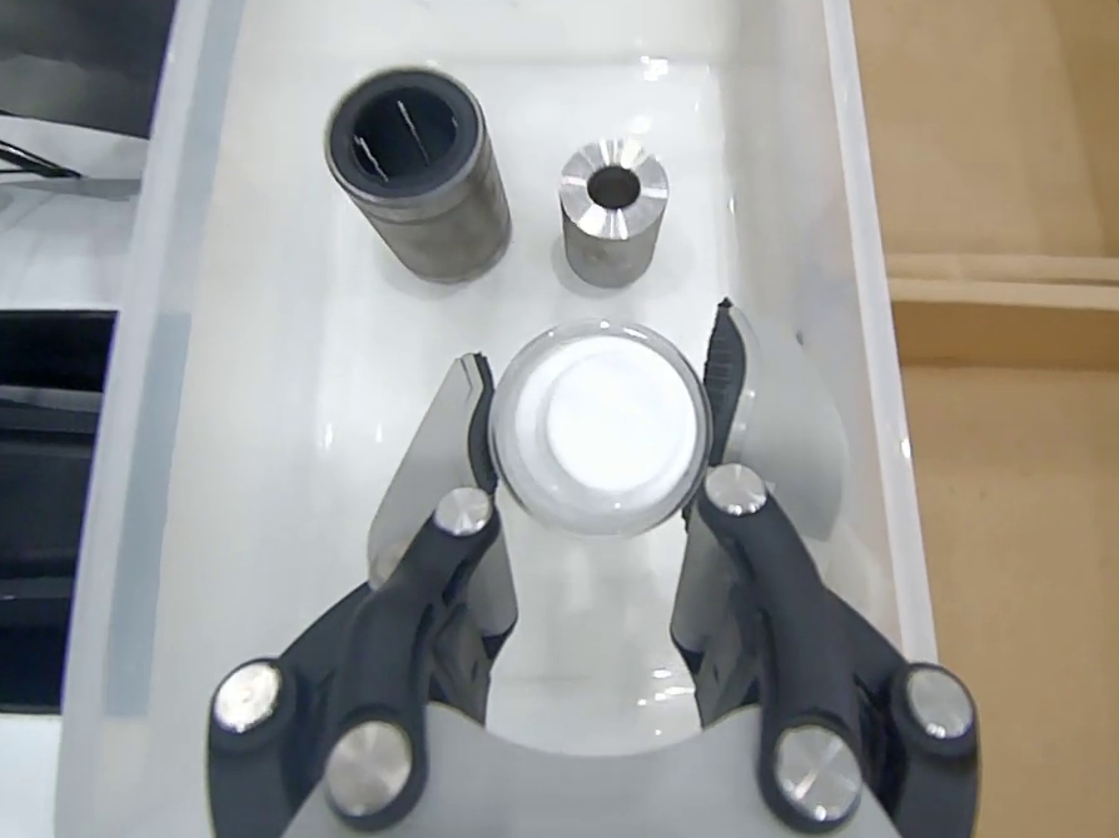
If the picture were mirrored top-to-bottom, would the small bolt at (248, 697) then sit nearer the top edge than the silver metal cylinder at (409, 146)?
yes
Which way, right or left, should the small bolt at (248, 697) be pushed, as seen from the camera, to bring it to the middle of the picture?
right
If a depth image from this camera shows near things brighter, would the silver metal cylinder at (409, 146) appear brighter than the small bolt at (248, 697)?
no
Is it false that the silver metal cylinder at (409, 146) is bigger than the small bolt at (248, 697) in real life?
no
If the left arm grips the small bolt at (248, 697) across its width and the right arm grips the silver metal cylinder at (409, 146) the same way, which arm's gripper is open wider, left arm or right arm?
right arm
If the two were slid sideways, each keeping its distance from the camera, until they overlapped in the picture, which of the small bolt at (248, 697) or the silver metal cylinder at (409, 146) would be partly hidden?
the silver metal cylinder
